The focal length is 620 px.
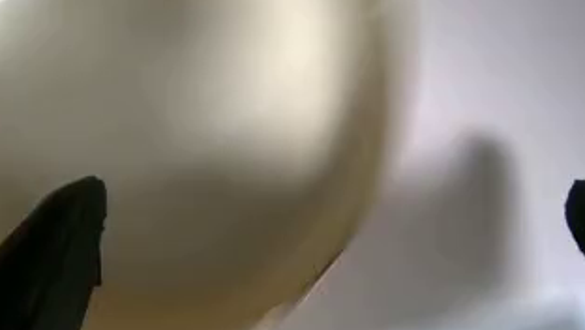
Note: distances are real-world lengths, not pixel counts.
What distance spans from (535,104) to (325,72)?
5.7cm

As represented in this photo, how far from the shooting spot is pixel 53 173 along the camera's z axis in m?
0.182

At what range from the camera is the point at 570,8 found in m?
0.162

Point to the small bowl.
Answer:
(139, 98)

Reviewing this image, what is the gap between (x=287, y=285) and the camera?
6.58 inches

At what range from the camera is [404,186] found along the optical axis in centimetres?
16.5

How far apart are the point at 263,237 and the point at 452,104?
0.205 feet

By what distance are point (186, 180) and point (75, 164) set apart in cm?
3.4

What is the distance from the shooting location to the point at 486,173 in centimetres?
15.9

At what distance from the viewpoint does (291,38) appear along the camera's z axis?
18.2cm

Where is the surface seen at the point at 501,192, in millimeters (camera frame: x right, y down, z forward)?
(53, 7, 157)

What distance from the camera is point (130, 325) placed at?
16.4 cm

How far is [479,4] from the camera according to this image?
0.550 ft

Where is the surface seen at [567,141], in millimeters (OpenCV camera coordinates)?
(69, -6, 155)
